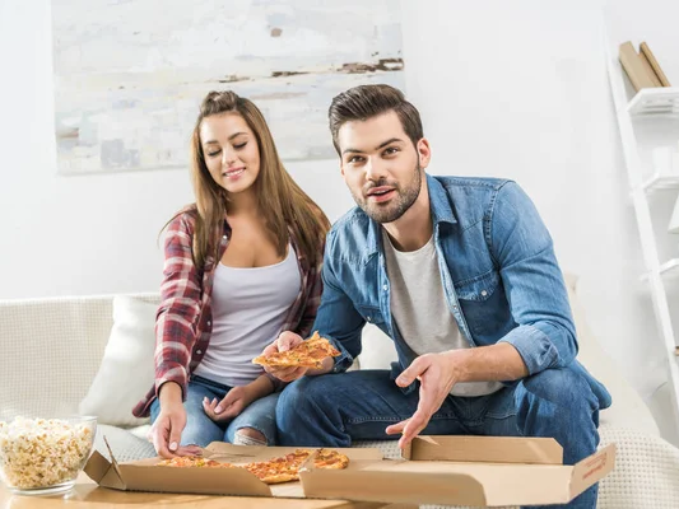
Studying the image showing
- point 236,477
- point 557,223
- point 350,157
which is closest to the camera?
point 236,477

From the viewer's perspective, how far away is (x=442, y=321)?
1.74m

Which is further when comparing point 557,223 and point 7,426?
point 557,223

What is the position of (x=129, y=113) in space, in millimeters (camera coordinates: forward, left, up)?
(2895, 720, 482)

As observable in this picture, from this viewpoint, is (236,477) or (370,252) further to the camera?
(370,252)

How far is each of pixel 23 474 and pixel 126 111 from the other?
185 centimetres

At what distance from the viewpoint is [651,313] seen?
275 cm

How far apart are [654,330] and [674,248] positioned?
273 millimetres

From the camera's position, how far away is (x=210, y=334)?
209 cm

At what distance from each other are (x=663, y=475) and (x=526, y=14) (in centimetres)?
173

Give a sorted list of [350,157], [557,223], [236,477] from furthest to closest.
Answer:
[557,223] > [350,157] > [236,477]

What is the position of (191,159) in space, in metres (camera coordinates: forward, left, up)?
(2.15, 0.38, 0.24)

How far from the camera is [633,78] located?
267 cm

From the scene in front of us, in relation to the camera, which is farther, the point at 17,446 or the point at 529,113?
the point at 529,113

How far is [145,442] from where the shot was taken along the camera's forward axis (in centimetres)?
204

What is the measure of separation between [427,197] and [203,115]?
0.69 metres

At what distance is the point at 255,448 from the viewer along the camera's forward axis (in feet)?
4.98

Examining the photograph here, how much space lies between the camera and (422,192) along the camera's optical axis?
1760 millimetres

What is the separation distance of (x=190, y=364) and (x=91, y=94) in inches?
50.6

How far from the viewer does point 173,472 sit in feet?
3.89

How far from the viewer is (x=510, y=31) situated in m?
2.84

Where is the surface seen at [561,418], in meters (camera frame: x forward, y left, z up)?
(1.44, -0.38, -0.28)

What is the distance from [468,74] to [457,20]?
0.61 feet
